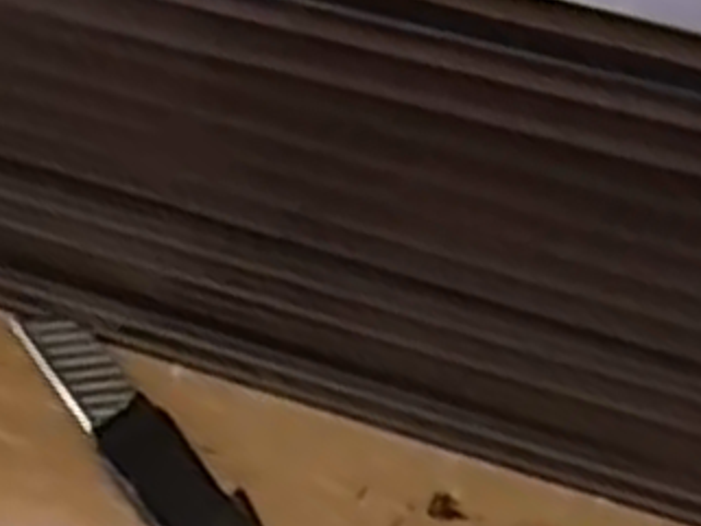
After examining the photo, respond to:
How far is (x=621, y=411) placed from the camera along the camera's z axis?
0.41m

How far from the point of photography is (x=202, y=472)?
1.377 feet

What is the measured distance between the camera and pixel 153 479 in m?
0.42

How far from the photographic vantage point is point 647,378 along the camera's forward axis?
40.2 cm

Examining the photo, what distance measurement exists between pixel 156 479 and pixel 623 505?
130 millimetres

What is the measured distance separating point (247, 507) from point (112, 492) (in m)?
0.04

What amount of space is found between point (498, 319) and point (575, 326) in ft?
0.07

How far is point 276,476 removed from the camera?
16.69 inches

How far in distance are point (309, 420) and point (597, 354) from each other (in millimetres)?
87

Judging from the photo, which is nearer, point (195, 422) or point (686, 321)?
point (686, 321)

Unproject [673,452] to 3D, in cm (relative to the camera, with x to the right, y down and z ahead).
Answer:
(8.8, 5.2, 41.5)

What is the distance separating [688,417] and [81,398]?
169mm

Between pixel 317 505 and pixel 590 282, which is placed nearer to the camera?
pixel 590 282

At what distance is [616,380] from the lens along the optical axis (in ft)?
1.33

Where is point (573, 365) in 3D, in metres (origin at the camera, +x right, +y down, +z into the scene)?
(0.060, 0.027, 0.409)

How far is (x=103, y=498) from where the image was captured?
41.7 centimetres

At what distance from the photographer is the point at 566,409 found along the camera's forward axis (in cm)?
42.1

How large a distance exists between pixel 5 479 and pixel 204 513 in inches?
2.22

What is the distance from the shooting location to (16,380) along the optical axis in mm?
438

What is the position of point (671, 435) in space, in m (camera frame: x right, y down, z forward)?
(0.087, 0.047, 0.413)
